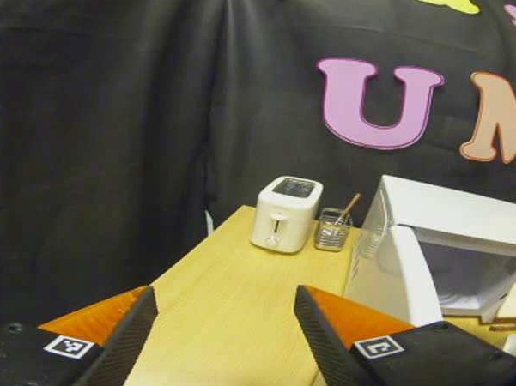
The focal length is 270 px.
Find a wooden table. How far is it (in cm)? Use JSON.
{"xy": [228, 304], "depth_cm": 46.8}
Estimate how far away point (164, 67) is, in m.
0.65
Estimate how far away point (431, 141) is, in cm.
58.7
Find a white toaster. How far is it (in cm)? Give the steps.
Location: (286, 214)
Endpoints: (255, 206), (312, 220)
Apparent size = √((312 − 255)² + (220 − 206)²) = 59 px
Physical size ≈ 13.5 cm
Distance = focal length × physical size ÷ apparent size = 270 × 13.5 ÷ 59 = 61.8 cm
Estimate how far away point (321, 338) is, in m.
0.09
